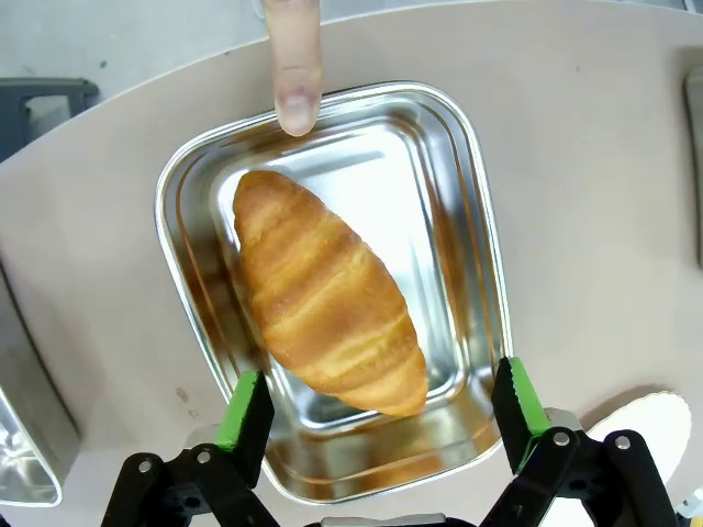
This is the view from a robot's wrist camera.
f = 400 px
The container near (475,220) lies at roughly 6.3 inches from the camera.
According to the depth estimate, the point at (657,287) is 9.3 inches from the camera.
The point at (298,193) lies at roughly 6.7 inches from the camera.
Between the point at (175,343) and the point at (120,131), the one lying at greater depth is the point at (175,343).
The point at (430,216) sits 8.0 inches from the camera.
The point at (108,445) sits 8.8 inches from the camera.
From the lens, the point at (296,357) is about 6.7 inches away.
